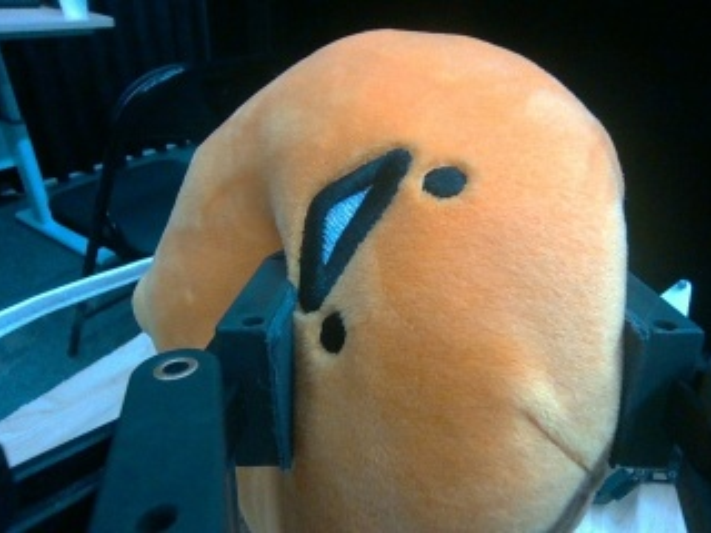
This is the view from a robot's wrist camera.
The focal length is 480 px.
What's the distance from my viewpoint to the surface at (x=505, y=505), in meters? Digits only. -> 0.07
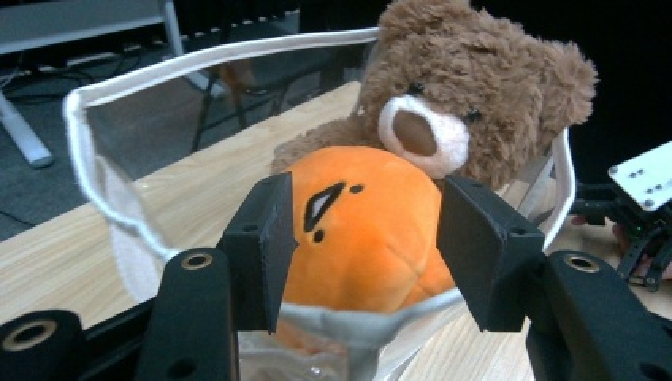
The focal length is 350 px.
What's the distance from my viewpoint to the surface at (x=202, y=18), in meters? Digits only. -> 2.03
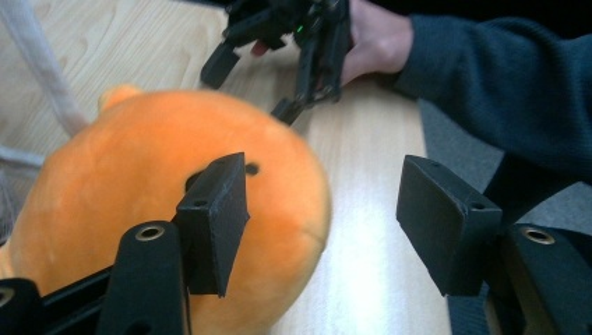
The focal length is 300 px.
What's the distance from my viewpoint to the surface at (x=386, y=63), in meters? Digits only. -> 0.27
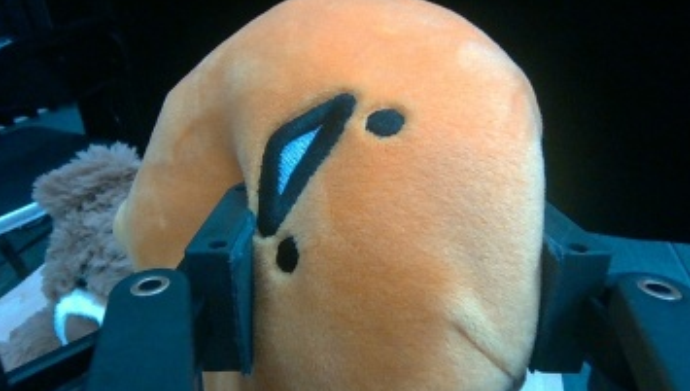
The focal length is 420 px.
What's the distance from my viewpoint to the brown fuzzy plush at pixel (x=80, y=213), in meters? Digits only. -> 0.23
